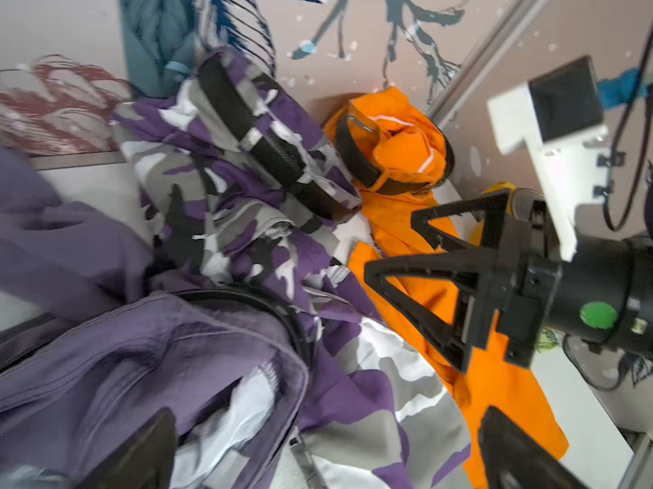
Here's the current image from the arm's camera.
Compare the depth of the surface at 218,1 and the surface at 275,318. Which is farther? Answer in a sentence. -> Between the surface at 218,1 and the surface at 275,318, the one lying at greater depth is the surface at 218,1.
How far is the surface at 293,102 to the surface at 218,1? Answer in a sentence. -> Taking depth into account, the surface at 293,102 and the surface at 218,1 are 16.6 cm apart.
How much distance separates the camera from the surface at 155,345? Answer in a sentence. -> The distance from the camera to the surface at 155,345 is 29.5 cm.
From where the camera is, is the surface at 149,156 the more distant one compared to the surface at 317,56? Return a boolean. -> false
i need the depth for the surface at 293,102
Answer in a sentence. -> Looking through the camera, the surface at 293,102 is about 51.6 cm away.
